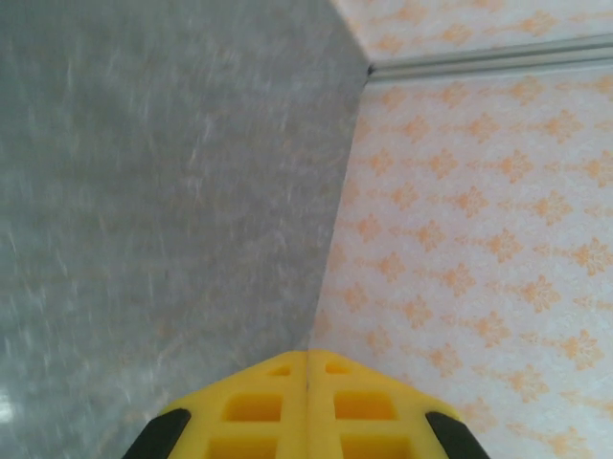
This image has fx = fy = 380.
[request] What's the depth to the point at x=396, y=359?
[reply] I'd say 691 mm.
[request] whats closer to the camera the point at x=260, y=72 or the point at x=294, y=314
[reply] The point at x=260, y=72, I think.
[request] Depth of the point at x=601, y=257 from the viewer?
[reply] Roughly 573 mm.
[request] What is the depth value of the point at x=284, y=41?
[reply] Close to 518 mm.
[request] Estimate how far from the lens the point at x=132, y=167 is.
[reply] The depth is 350 mm.
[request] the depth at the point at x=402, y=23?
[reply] About 678 mm.
